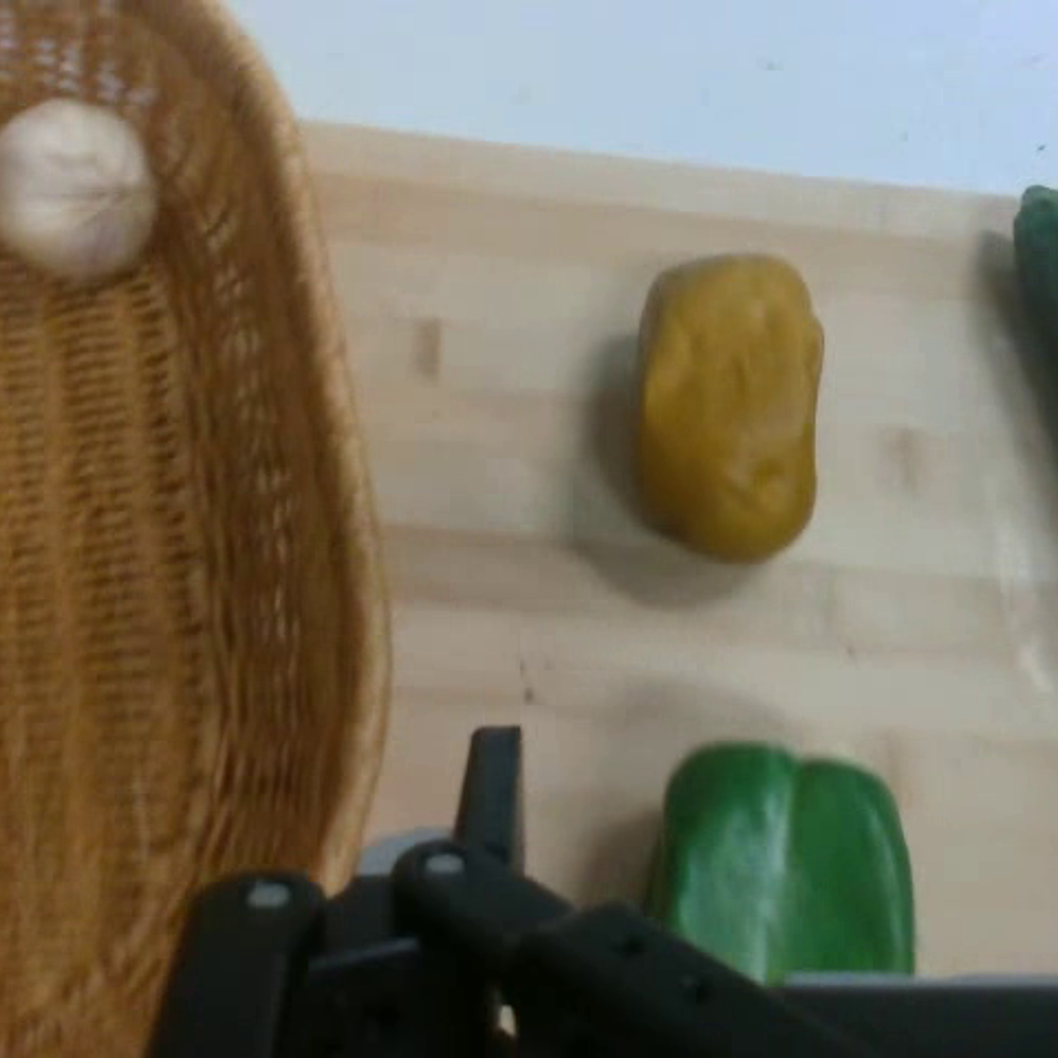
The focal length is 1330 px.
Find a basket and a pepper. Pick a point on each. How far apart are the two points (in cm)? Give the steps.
Basket: at (153, 664), depth ≈ 37.4 cm
Pepper: at (790, 856), depth ≈ 33.5 cm
Gap in the image plane ≈ 17.8 cm
Depth gap = 37.4 - 33.5 = 3.9 cm
Total distance = sqrt(gap in the image plane^2 + depth gap^2) = sqrt(17.8^2 + 3.9^2) = 18.2 cm
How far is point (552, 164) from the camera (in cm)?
46.2
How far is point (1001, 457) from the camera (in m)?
0.436
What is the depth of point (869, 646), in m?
0.409
